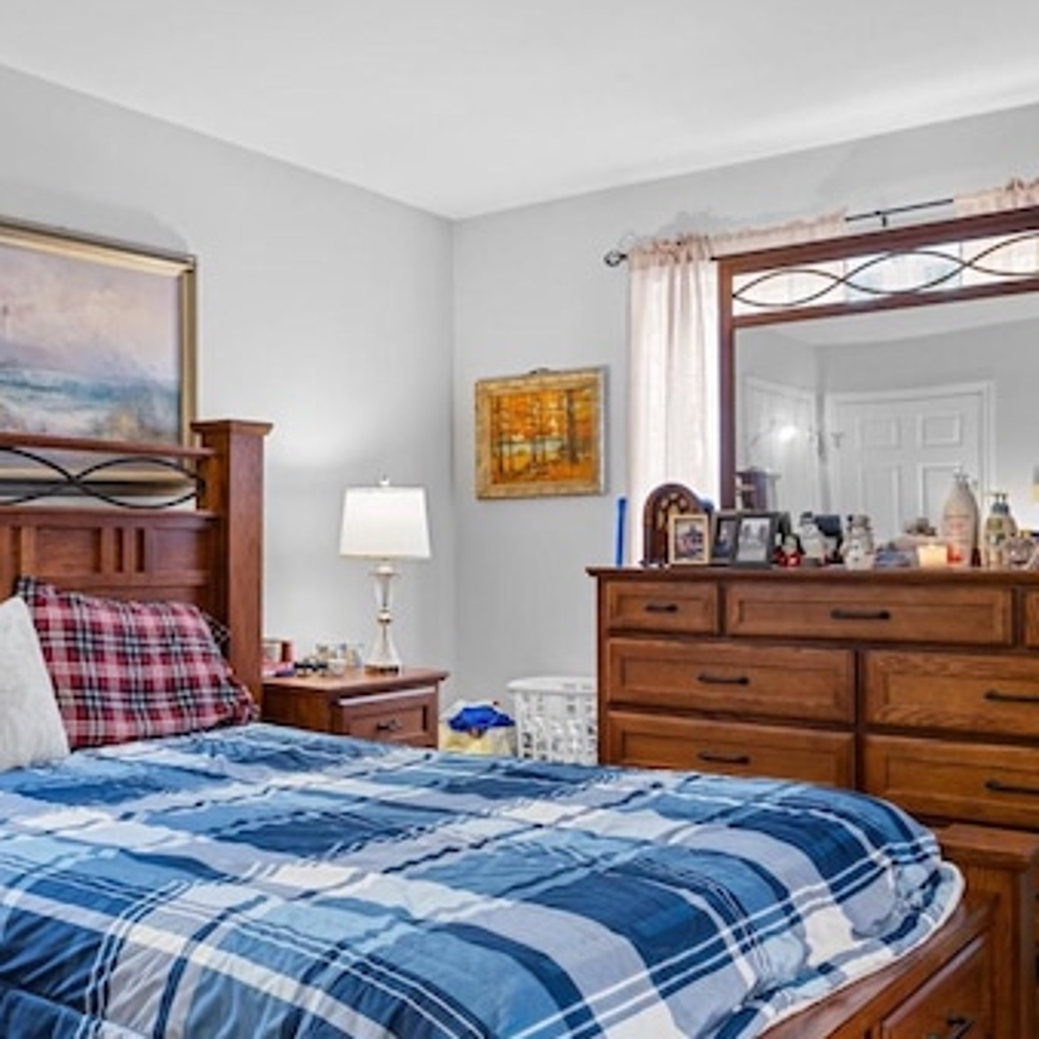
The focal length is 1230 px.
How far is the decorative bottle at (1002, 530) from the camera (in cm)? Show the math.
Edges: (1002, 492), (998, 569)
True span ≈ 22.0 cm
Span in the image = sqrt((1002 - 998)^2 + (569 - 492)^2) = 77 px
Depth = focal length * true span / span in the image = 1230 * 22.0 / 77 = 351.4 cm
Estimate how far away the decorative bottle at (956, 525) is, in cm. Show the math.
Edges: (959, 474), (959, 567)
True span ≈ 27.5 cm
Span in the image = 567 - 474 = 93 px
Depth = focal length * true span / span in the image = 1230 * 27.5 / 93 = 363.7 cm
